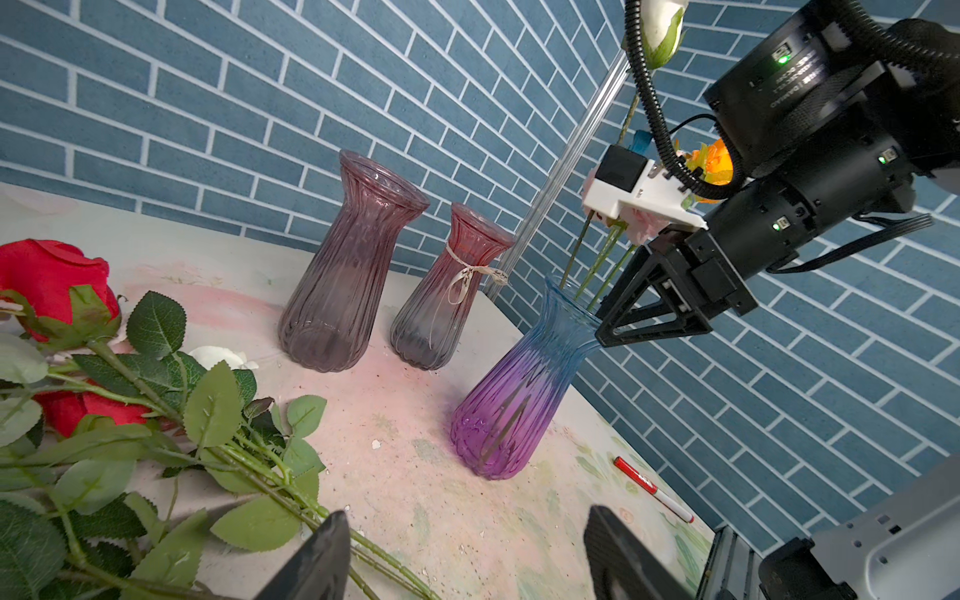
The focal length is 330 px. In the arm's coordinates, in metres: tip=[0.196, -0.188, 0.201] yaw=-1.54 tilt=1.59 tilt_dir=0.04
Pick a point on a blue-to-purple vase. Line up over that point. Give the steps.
Blue-to-purple vase: at (518, 396)
Going straight down, the gripper lands: below the picture
Gap right in the picture ~ 0.124 m
Gap up in the picture ~ 0.241 m
Picture right, in the arm's axes = (cos(yaw), sin(yaw)) = (cos(-1.54), sin(-1.54)) = (0.031, -1.000)
Picture up, in the arm's axes = (-sin(yaw), cos(yaw)) = (1.000, 0.031)
Move = gap right * picture right + gap up * picture up = 0.124 * (0.031, -1.000) + 0.241 * (1.000, 0.031) = (0.245, -0.117) m
Goal = tip + move = (0.196, -0.188) + (0.245, -0.117) = (0.441, -0.305) m
Distance to move = sqrt(0.245**2 + (-0.117)**2) = 0.272 m
Already lined up (within 0.02 m)? 0.272 >= 0.02, so no
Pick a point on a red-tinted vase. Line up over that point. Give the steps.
Red-tinted vase: at (451, 296)
Going straight down, the gripper lands: below the picture
Gap right in the picture ~ 0.026 m
Gap up in the picture ~ 0.369 m
Picture right, in the arm's axes = (cos(yaw), sin(yaw)) = (cos(-1.54), sin(-1.54)) = (0.031, -1.000)
Picture up, in the arm's axes = (-sin(yaw), cos(yaw)) = (1.000, 0.031)
Move = gap right * picture right + gap up * picture up = 0.026 * (0.031, -1.000) + 0.369 * (1.000, 0.031) = (0.370, -0.015) m
Goal = tip + move = (0.196, -0.188) + (0.370, -0.015) = (0.566, -0.203) m
Distance to move = sqrt(0.370**2 + (-0.015)**2) = 0.370 m
Already lined up (within 0.02 m)? 0.370 >= 0.02, so no
